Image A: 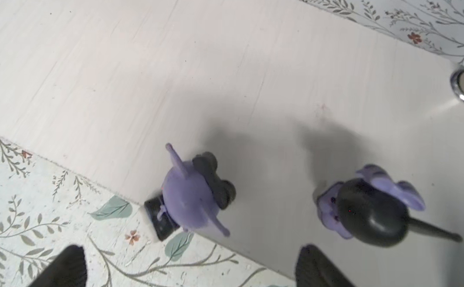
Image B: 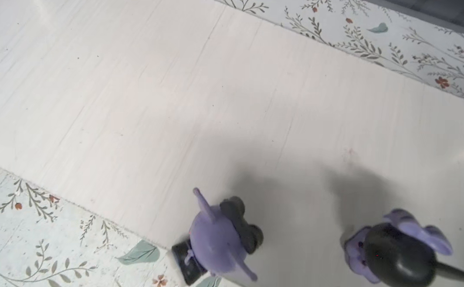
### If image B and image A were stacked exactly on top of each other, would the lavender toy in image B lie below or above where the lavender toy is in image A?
below

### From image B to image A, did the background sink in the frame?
no

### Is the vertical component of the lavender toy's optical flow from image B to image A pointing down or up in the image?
up

